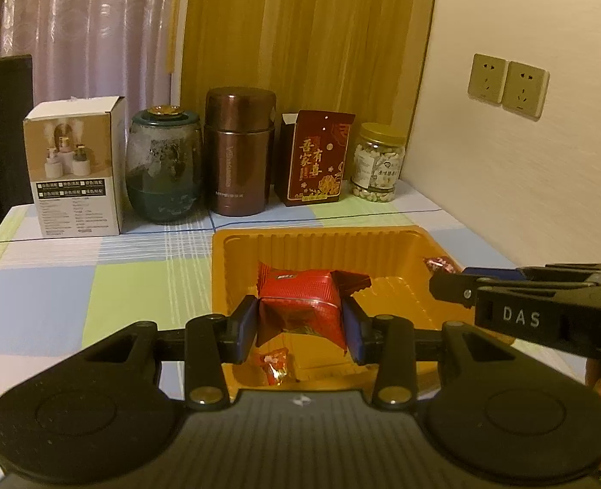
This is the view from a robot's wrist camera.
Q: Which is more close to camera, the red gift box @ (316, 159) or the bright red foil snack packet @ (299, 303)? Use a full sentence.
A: Of the two, the red gift box @ (316, 159) and the bright red foil snack packet @ (299, 303), the one nearest the camera is the bright red foil snack packet.
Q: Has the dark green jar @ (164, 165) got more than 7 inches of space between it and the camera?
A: yes
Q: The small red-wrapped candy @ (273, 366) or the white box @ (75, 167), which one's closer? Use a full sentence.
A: For the white box @ (75, 167) versus the small red-wrapped candy @ (273, 366), closer to the camera is the small red-wrapped candy.
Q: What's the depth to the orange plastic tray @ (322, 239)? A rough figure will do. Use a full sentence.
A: From where the picture was taken, the orange plastic tray @ (322, 239) is about 15 inches away.
